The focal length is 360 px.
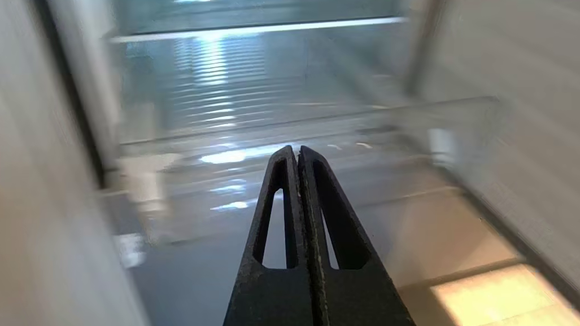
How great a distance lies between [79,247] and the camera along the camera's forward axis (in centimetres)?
75.2

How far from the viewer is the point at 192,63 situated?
688mm

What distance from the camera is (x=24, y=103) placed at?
0.541 m

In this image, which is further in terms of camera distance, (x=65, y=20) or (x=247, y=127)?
(x=247, y=127)

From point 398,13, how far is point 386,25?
1.10 inches

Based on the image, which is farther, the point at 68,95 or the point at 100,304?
the point at 100,304

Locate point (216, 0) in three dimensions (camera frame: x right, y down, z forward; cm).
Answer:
(-11.4, -25.0, 55.7)

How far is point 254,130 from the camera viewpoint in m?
0.672

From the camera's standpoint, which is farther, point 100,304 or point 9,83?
point 100,304

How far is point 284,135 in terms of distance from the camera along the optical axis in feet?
2.200

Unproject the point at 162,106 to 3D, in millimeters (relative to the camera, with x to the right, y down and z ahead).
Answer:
(-230, -102, 646)

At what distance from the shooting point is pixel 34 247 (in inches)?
27.94

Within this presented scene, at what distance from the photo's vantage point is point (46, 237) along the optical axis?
0.705 meters

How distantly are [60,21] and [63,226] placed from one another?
0.422 metres

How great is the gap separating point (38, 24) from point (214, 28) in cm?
25.0

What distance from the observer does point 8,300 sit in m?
0.771

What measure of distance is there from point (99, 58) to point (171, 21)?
0.123 m

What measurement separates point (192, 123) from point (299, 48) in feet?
0.884

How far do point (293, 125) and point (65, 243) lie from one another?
539mm

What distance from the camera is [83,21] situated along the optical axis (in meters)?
0.494

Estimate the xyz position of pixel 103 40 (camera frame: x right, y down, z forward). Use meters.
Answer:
(-0.278, -0.182, 0.525)
